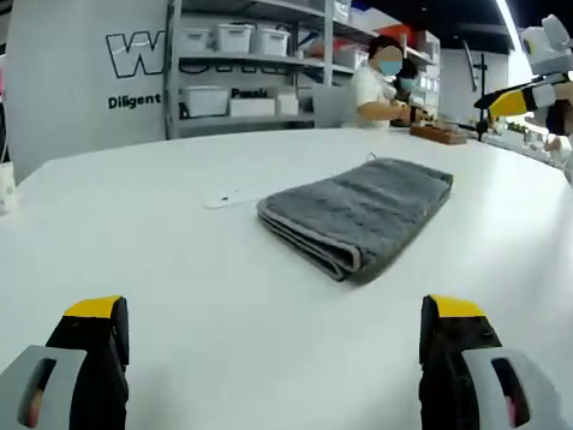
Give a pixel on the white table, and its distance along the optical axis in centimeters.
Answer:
[183,273], 21.6 centimeters

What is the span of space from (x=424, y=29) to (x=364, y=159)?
5.43 metres

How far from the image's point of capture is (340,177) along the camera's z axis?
1.286 feet

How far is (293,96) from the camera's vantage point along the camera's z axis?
2.45 m

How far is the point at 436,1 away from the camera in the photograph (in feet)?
7.91

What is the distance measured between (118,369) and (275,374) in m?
0.10

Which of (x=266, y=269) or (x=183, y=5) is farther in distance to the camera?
(x=183, y=5)

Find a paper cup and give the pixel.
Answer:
(0,185)

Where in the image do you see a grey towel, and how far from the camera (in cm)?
(364, 213), 28.7 cm

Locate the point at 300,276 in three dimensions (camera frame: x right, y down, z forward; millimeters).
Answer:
(13, 55, 223)

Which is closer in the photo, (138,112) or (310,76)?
(138,112)

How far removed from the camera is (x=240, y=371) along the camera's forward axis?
13.5cm

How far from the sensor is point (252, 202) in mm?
365

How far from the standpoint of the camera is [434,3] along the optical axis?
2.47 meters

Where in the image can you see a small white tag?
[225, 198]

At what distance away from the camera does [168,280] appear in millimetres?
204

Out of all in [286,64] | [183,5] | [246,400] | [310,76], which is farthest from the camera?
[310,76]

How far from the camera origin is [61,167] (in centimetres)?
51.2

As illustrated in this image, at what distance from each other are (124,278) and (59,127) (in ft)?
8.08

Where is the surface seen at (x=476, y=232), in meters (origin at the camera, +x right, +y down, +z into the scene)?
(0.270, 0.033, 0.288)

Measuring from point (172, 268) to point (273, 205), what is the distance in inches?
5.33
